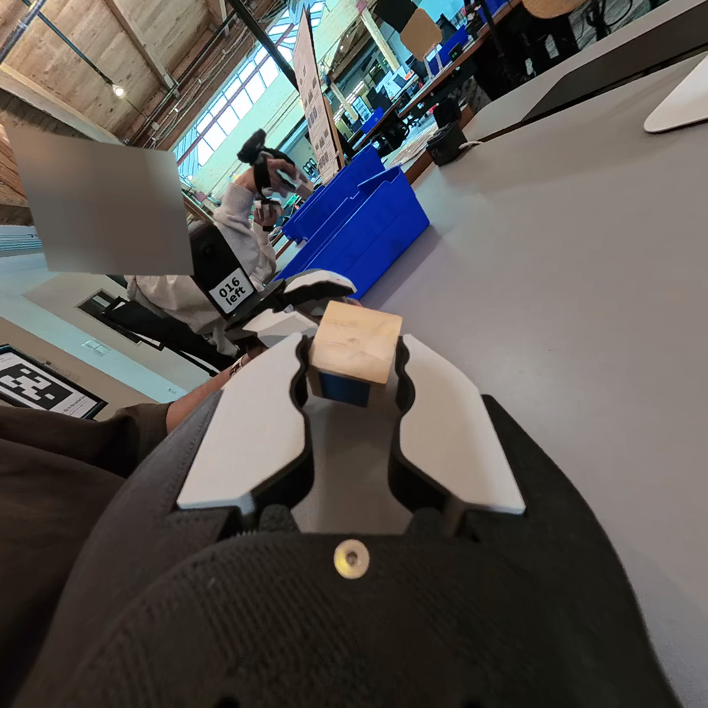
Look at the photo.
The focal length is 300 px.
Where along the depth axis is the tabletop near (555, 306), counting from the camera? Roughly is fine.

About 22 centimeters.

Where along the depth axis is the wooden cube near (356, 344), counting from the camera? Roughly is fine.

About 14 centimeters.

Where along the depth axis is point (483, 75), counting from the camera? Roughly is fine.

About 197 centimeters.

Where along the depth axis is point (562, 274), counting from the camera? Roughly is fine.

About 23 centimeters.

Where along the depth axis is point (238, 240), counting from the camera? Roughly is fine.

About 82 centimeters.

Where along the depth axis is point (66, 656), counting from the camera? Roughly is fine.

About 4 centimeters.

